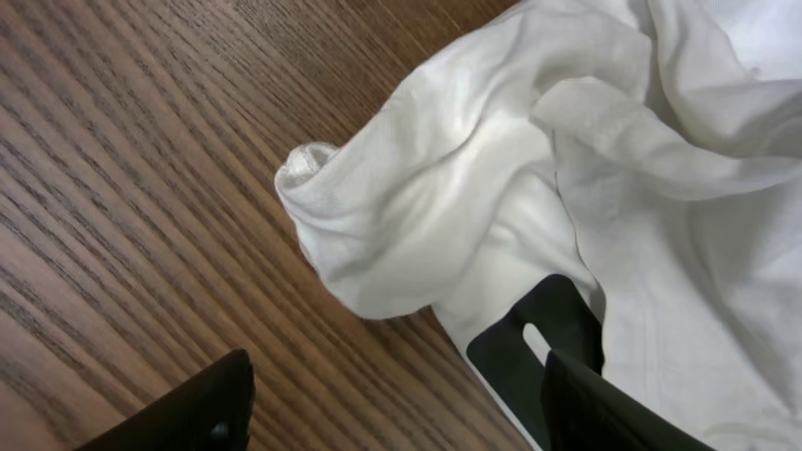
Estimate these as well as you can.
Input: How far does the TCP still need to travel forward to reach the level of the white cloth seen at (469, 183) in centimeters? Round it.
Output: About 6 cm, forward only.
Input: Up or down, in the image from the gripper's camera, to point the fingers at the white cloth?
Output: The answer is up.
Input: Which direction and how far sideways to align the fingertips with the white cloth in centimeters? Round it.
Output: Estimate: 2 cm right.
